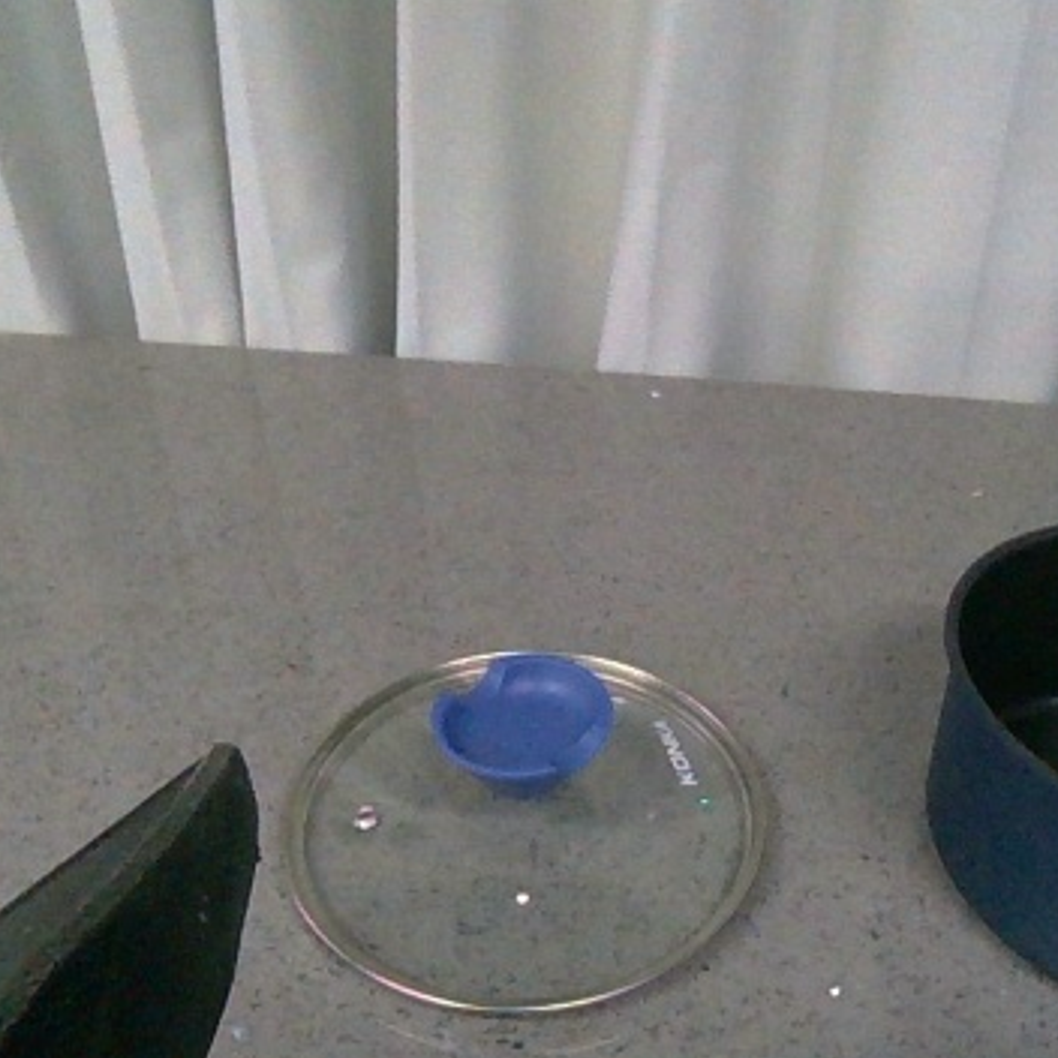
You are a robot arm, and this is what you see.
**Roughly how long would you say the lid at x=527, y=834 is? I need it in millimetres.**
approx. 165 mm

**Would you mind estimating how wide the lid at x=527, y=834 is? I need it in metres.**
approx. 0.116 m

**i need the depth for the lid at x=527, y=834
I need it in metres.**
approx. 0.421 m

